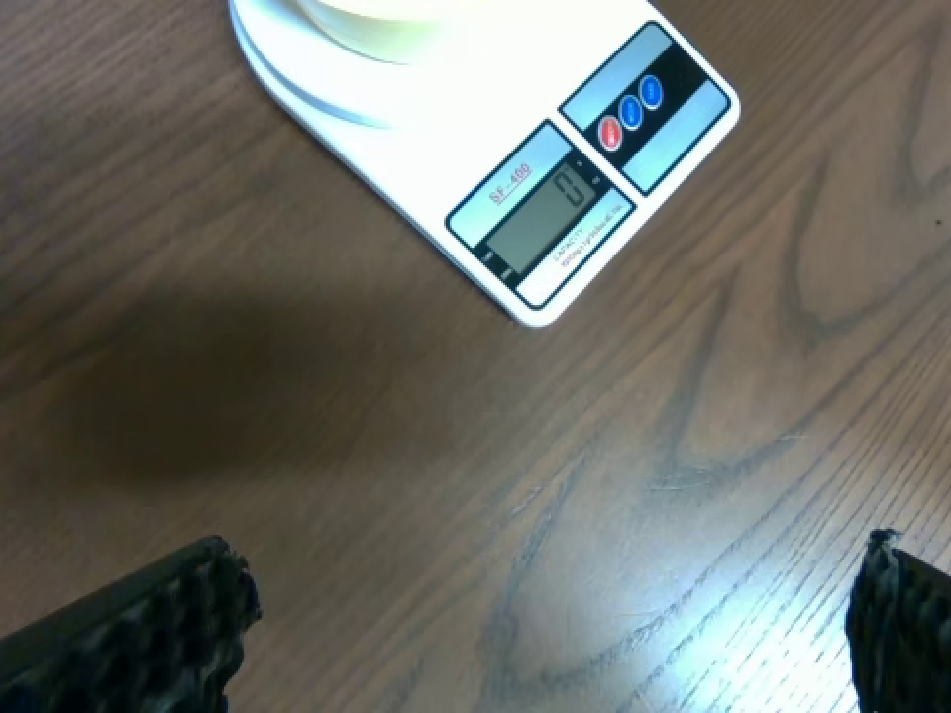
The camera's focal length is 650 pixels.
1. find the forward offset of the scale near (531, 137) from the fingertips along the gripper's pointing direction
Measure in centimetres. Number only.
21.9
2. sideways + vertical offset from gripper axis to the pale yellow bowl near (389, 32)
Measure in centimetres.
left: 6.0 and up: 7.6
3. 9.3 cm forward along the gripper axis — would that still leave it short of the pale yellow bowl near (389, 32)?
Yes.
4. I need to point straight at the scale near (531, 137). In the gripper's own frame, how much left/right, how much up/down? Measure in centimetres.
left: 1.0 and up: 3.5
